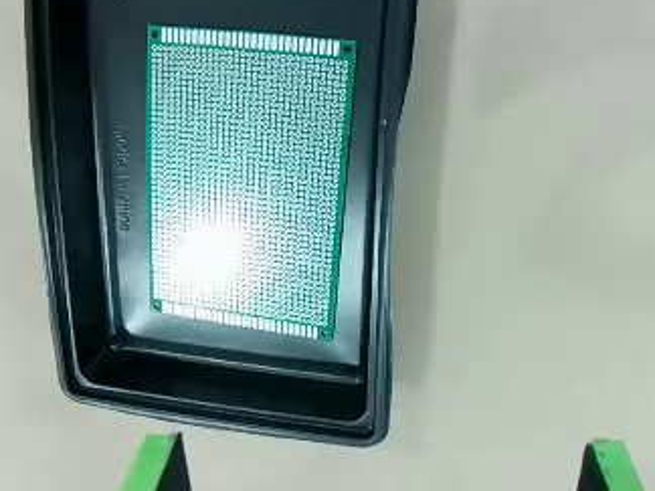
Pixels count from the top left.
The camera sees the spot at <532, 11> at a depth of 23.1 centimeters.
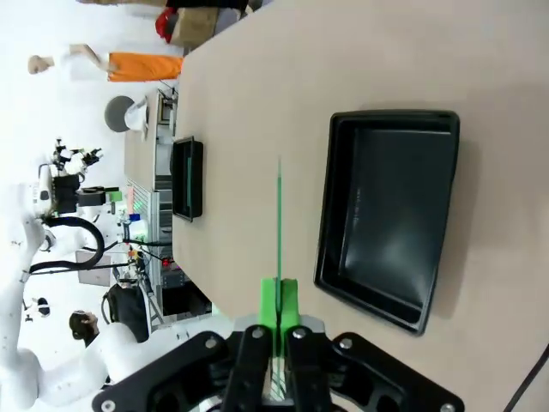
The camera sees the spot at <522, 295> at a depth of 17.9 centimeters.
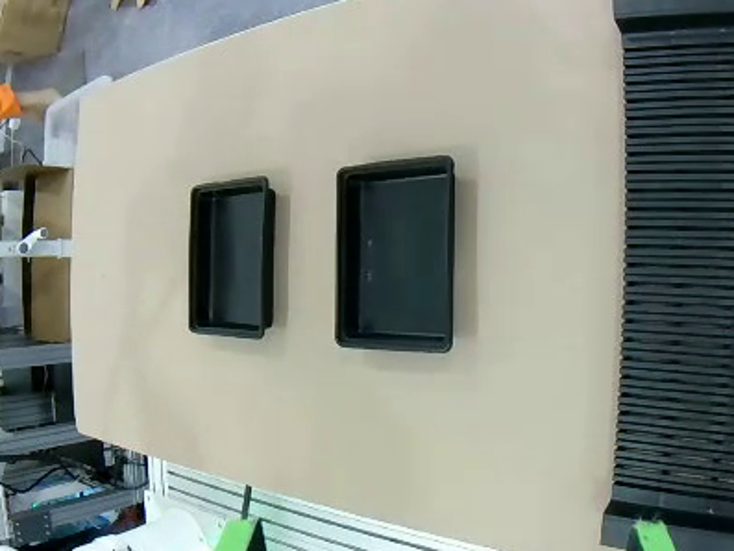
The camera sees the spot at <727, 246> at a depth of 47.5 centimeters.
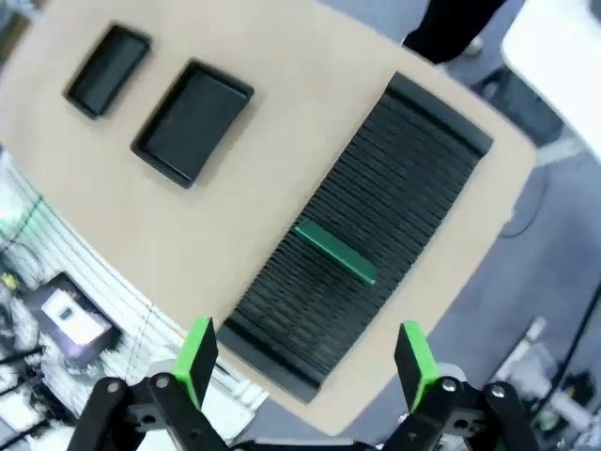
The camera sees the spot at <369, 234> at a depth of 47.5 centimeters.
